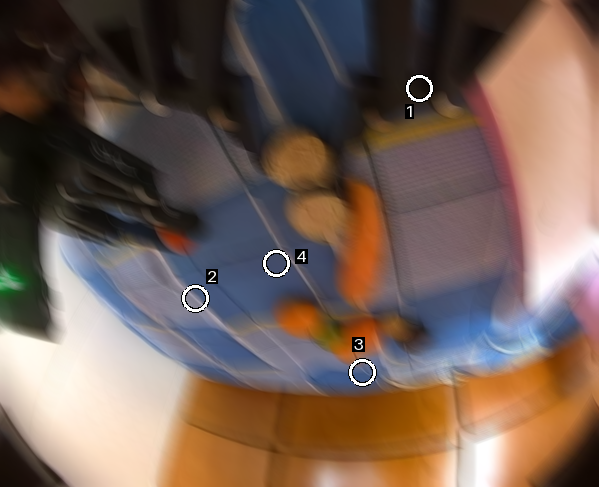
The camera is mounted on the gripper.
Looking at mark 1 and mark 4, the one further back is mark 4.
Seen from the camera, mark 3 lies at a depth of 31.6 cm.
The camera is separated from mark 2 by 23.7 cm.
